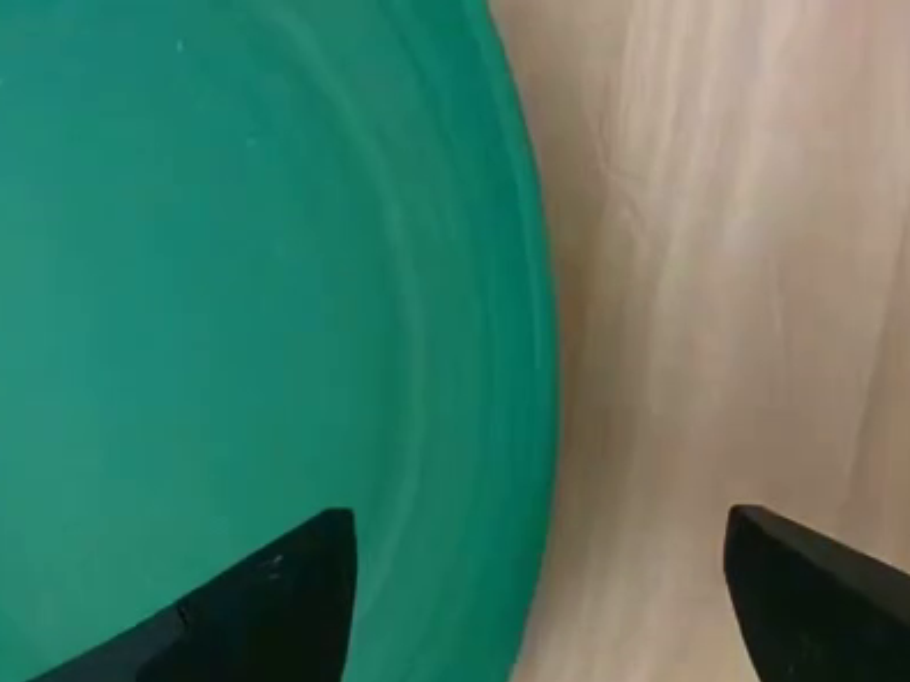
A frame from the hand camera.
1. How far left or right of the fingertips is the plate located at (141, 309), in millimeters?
About 79 mm left, I think.
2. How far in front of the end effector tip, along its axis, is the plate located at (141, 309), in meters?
About 0.057 m.
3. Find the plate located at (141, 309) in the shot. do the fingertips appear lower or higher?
In the shot, the fingertips appear lower than the plate located at (141, 309).
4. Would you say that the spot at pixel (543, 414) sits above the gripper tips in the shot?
Yes.
